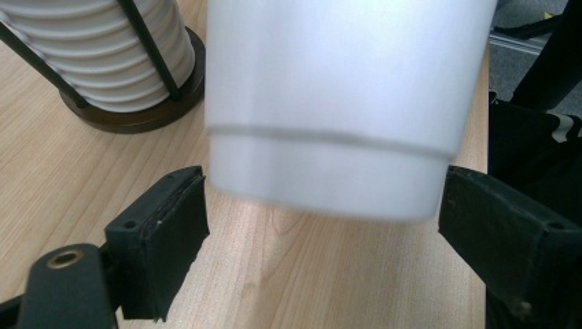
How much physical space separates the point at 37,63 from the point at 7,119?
0.08 m

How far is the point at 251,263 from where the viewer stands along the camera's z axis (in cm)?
17.6

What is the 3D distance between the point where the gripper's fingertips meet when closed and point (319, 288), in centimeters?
8.7

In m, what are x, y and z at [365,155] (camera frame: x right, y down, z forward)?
(0.020, -0.002, 0.079)

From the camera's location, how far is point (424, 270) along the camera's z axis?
6.97 inches

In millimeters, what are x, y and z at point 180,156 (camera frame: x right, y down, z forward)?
(-76, -5, 205)

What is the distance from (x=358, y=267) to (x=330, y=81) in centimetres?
13.5

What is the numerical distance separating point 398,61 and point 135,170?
0.18 meters

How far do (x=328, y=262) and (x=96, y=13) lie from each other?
0.18m

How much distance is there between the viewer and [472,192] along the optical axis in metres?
0.08

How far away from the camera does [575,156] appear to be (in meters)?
0.33

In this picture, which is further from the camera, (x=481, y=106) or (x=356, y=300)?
(x=481, y=106)

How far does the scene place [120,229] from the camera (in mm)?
63

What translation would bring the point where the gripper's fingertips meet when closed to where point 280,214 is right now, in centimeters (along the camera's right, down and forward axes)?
(-1.6, 2.4, 7.6)

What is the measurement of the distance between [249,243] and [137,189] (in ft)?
0.27

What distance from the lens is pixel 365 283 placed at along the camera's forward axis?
174 millimetres

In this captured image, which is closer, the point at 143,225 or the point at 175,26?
the point at 143,225

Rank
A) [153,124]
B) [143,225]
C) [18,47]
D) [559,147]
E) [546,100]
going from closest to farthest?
1. [143,225]
2. [18,47]
3. [153,124]
4. [559,147]
5. [546,100]

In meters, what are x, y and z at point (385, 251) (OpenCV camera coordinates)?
(0.057, 0.053, 0.182)

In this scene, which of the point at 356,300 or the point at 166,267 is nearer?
the point at 166,267

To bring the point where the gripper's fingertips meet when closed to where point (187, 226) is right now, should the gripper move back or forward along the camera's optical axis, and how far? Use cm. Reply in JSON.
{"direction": "back", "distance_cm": 3.1}

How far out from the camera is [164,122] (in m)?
0.21

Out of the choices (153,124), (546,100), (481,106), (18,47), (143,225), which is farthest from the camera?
(546,100)

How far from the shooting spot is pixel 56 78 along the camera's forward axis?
17.9 centimetres

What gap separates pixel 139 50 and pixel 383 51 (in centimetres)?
15.2

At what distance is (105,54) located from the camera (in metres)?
0.16

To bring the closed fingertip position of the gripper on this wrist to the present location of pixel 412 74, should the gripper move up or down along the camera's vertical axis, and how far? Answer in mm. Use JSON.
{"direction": "up", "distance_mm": 30}
